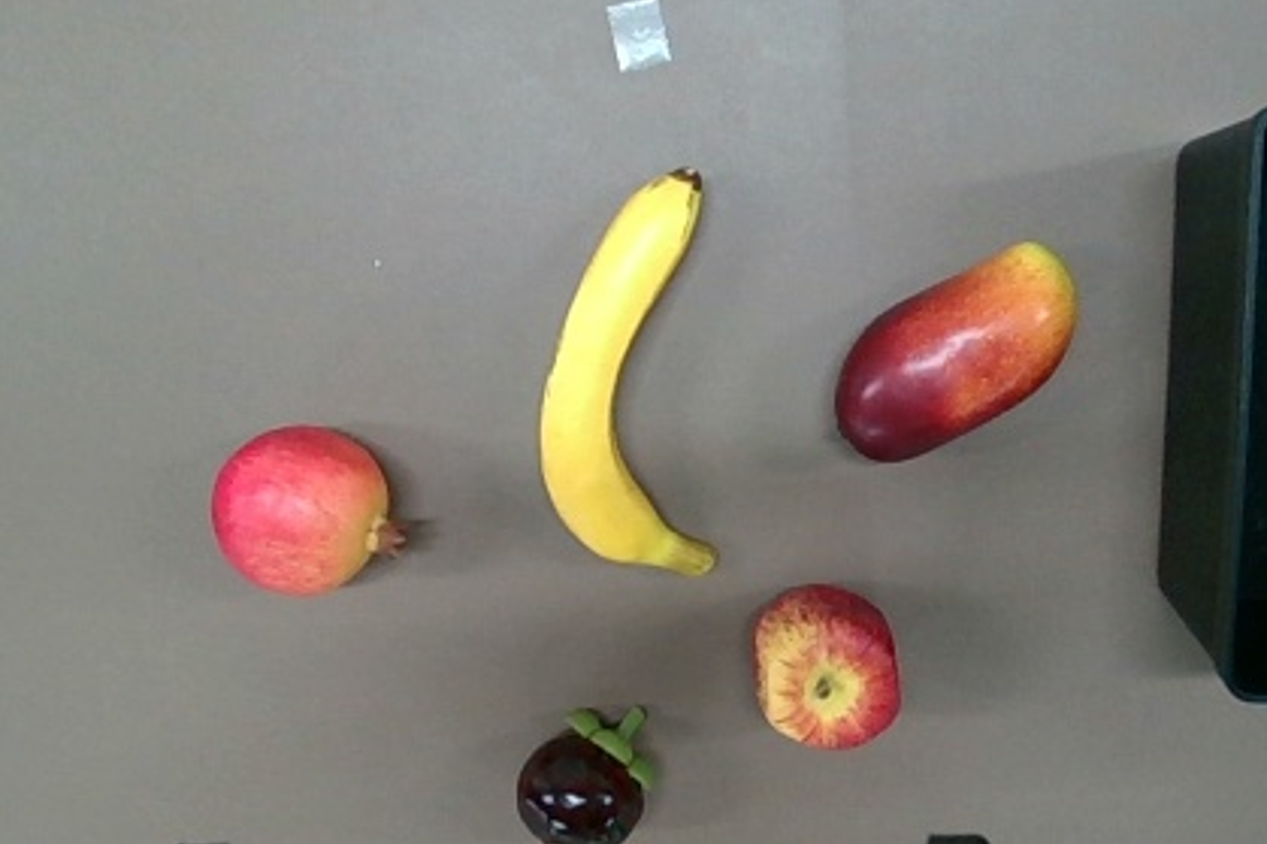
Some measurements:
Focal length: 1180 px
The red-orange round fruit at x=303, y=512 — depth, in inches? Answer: 20.2 inches
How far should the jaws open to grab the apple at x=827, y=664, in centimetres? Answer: 6.3 centimetres
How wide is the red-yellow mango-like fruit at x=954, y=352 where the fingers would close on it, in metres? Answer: 0.061 metres
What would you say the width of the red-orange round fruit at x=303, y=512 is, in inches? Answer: 3.1 inches
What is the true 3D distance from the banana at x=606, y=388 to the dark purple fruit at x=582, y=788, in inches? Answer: 7.4 inches
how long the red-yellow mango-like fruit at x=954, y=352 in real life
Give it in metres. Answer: 0.113 metres
